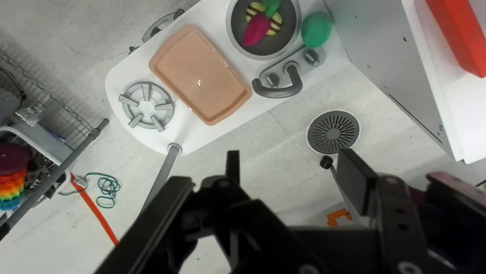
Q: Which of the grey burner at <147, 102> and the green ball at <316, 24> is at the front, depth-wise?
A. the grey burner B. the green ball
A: B
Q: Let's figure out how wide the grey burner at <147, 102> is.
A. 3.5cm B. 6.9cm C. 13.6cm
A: C
